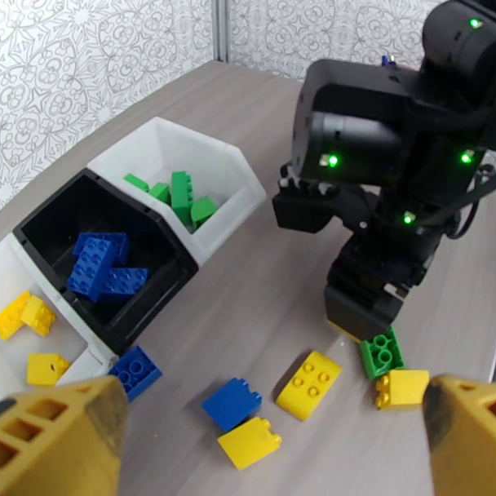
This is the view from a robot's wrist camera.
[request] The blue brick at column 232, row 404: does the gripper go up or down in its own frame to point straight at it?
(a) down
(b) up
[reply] a
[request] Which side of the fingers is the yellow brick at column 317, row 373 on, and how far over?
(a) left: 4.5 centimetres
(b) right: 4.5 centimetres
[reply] b
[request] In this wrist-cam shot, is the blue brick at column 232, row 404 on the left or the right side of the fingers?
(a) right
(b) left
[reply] b
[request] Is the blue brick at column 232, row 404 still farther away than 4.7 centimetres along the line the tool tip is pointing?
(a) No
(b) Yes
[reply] b
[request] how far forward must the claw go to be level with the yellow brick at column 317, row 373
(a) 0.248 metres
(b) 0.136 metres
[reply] b
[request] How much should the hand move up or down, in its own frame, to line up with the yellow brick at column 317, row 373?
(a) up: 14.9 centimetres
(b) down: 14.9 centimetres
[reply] b
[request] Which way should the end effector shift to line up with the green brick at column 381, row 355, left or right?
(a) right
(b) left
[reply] a
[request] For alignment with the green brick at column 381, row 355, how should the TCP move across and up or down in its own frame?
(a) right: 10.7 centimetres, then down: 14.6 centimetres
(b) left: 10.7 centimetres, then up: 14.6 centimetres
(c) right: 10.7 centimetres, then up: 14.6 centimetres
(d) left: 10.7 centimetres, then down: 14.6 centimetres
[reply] a
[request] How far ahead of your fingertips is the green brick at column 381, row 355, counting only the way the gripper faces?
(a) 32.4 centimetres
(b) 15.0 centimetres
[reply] b
